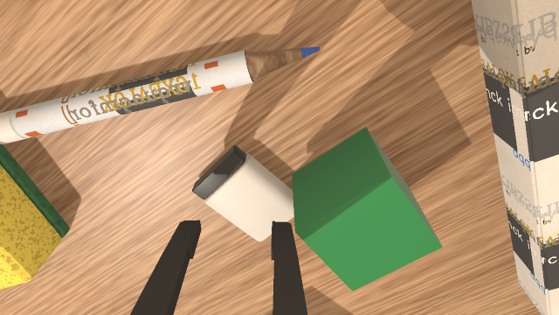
What's the depth of the marker at pixel (145, 92) in this frame? (in inches)
Answer:
4.7 in
What's the depth of the surface at (371, 74) in this frame? (in inches)
Answer:
5.1 in
What's the depth of the plug at pixel (245, 193) in this frame? (in inches)
Answer:
5.5 in
What's the depth of the block at pixel (360, 213) in this frame? (in inches)
Answer:
4.5 in
